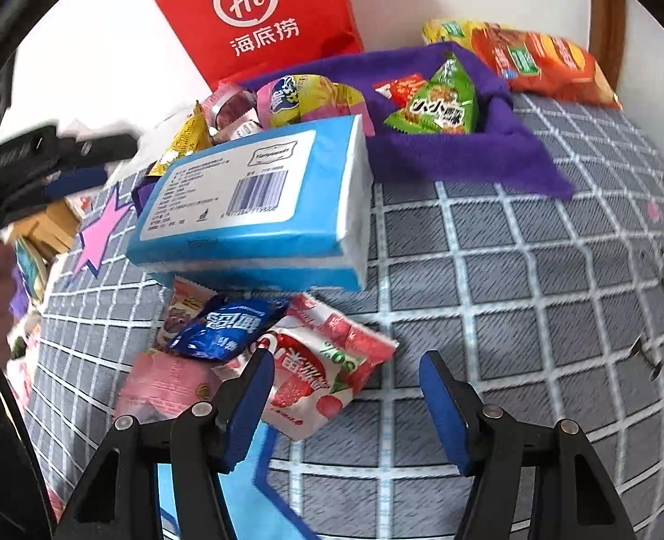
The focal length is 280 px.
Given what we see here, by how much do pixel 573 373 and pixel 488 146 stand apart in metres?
0.139

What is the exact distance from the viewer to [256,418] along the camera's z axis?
0.285 ft

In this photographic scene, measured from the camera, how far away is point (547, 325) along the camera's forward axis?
113mm

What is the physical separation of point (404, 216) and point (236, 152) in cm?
11.2

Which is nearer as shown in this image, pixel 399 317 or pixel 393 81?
pixel 399 317

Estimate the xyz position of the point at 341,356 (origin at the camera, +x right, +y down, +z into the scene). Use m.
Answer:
(0.004, 0.039, 0.122)

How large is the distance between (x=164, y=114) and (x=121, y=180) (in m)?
0.222

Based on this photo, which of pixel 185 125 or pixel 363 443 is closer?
pixel 363 443

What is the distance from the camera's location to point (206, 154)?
16.8 cm

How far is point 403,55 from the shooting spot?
252 mm

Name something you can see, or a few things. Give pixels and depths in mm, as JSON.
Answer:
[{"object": "blue packet", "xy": [225, 329], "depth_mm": 127}, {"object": "blue tissue pack", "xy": [259, 196], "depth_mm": 128}, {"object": "checked cover", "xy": [501, 269], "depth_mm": 135}, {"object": "red-and-white strawberry packet", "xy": [318, 374], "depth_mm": 119}]

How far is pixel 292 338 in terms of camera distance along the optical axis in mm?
125

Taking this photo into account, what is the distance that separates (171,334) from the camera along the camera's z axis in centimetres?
14.9

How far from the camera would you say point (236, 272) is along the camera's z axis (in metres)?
0.150

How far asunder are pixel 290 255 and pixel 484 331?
0.332ft

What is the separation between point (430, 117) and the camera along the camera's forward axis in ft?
0.594

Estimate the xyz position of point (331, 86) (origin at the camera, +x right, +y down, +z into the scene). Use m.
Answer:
(-0.002, -0.144, 0.188)

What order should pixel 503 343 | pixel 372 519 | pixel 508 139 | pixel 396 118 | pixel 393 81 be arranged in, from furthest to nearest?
pixel 393 81 > pixel 396 118 > pixel 508 139 > pixel 503 343 > pixel 372 519
